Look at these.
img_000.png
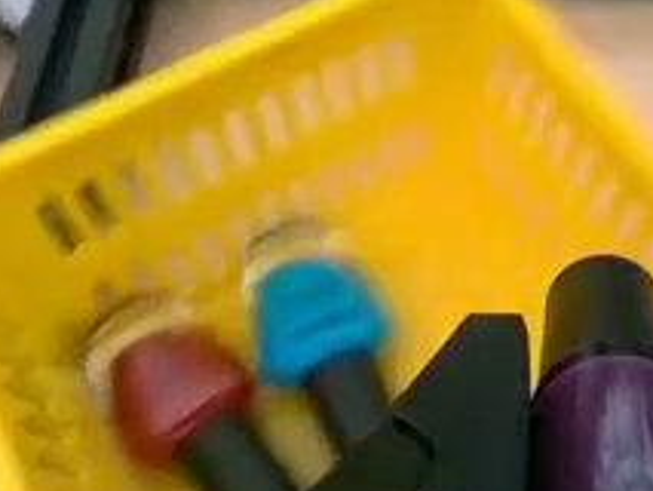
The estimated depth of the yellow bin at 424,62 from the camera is 7.8 inches.
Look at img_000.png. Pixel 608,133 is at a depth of 6.6 inches.
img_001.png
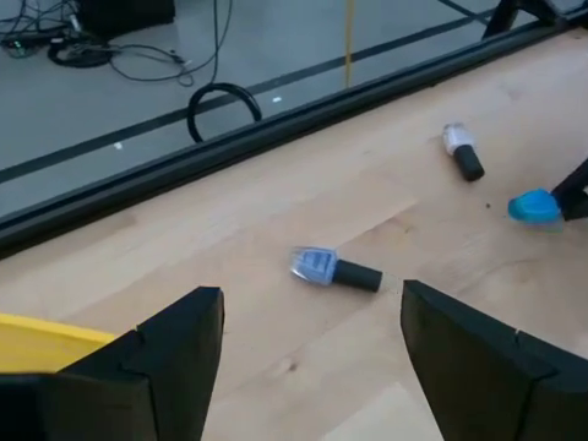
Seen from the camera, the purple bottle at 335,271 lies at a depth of 10.5 inches.
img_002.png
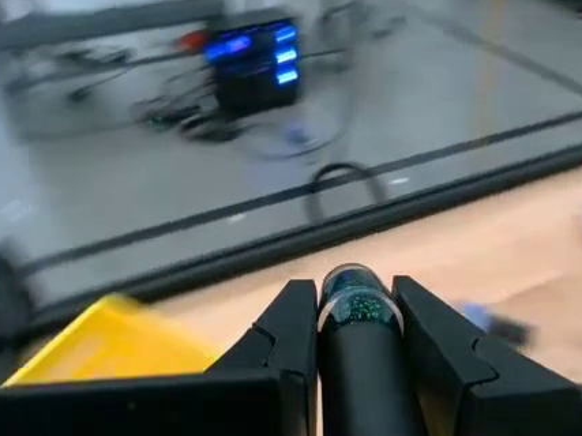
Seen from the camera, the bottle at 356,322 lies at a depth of 3.4 inches.
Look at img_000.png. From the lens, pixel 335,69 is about 7.5 inches away.
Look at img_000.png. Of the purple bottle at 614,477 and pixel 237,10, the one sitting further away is pixel 237,10.
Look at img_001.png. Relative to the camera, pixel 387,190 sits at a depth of 13.0 inches.
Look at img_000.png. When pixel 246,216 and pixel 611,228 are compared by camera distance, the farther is pixel 246,216.
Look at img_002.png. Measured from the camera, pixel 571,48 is 120.1 inches away.
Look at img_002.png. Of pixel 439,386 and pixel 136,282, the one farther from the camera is pixel 136,282.
